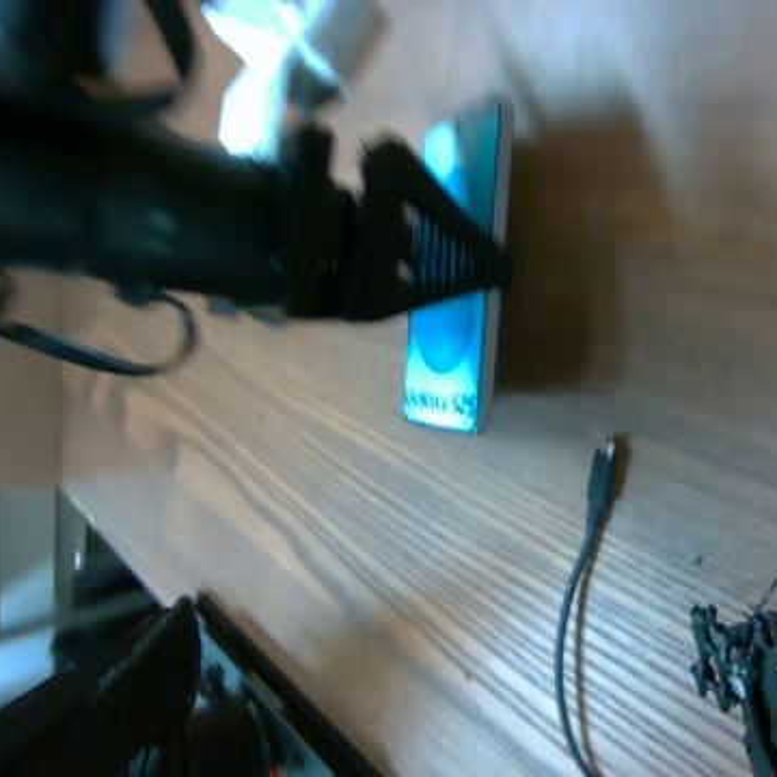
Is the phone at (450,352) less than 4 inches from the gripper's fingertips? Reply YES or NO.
NO.
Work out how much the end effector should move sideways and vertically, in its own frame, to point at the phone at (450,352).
Left: 0.4 inches; down: 1.7 inches.
